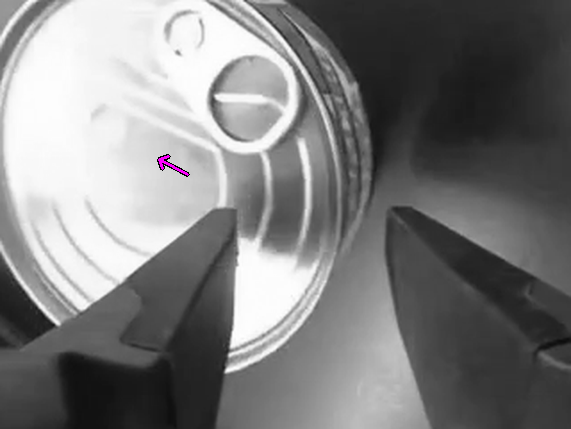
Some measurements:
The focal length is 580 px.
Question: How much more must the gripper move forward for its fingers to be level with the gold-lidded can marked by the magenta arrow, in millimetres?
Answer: 9 mm

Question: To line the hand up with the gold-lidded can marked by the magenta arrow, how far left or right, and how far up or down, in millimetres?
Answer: 31 mm to the left, 12 mm up

